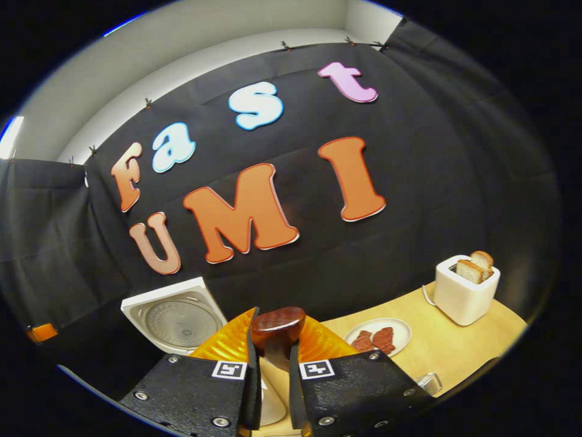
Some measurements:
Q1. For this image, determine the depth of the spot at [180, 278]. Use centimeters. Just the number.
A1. 73.7

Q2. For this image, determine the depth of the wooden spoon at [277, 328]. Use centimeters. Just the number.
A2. 7.9

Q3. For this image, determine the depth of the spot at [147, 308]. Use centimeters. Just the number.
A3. 30.1

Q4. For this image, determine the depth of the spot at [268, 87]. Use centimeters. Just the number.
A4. 59.2

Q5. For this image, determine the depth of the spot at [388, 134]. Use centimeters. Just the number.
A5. 58.4

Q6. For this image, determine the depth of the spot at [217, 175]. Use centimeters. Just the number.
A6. 64.4

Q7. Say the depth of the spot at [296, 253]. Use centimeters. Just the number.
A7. 65.8

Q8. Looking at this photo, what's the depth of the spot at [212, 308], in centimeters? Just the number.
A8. 37.3

